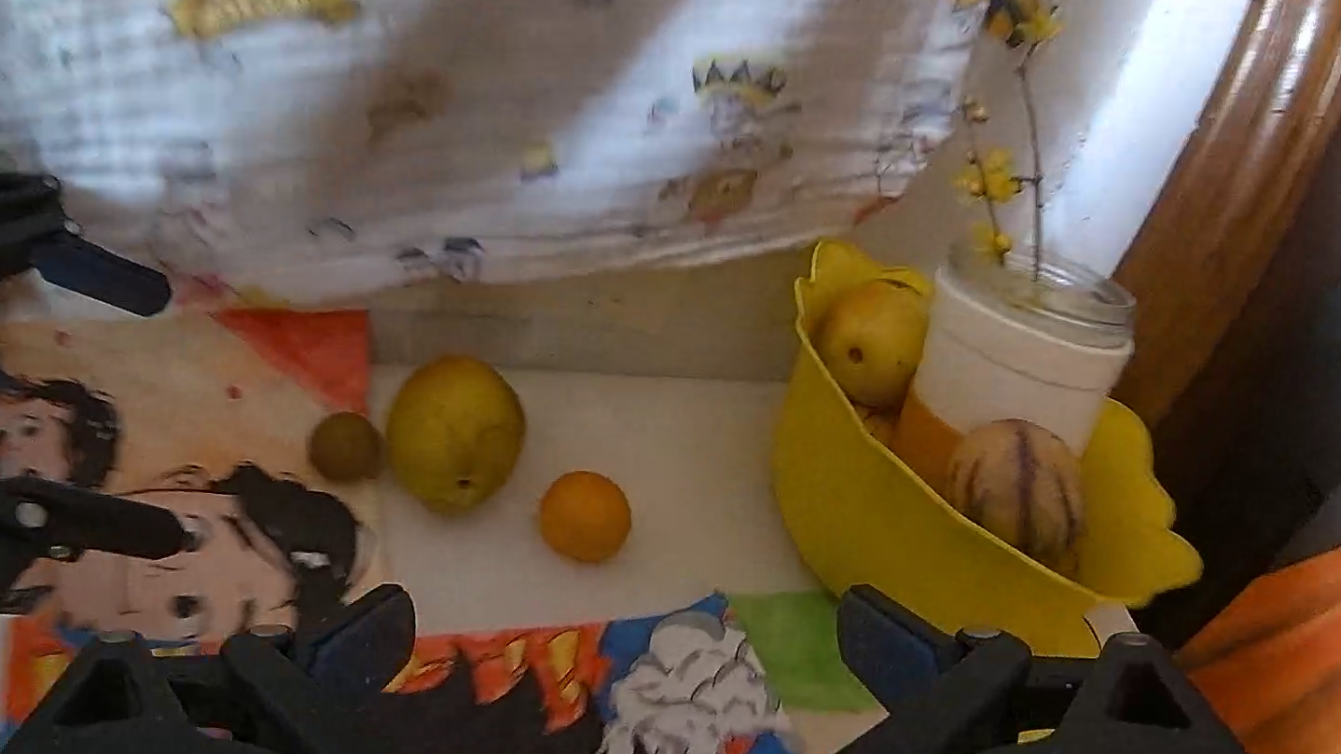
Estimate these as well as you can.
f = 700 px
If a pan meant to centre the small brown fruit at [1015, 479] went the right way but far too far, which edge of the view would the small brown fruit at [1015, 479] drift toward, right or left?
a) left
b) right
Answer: a
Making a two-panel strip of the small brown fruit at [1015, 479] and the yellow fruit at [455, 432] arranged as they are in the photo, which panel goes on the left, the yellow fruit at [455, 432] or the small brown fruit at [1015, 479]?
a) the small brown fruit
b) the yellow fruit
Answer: b
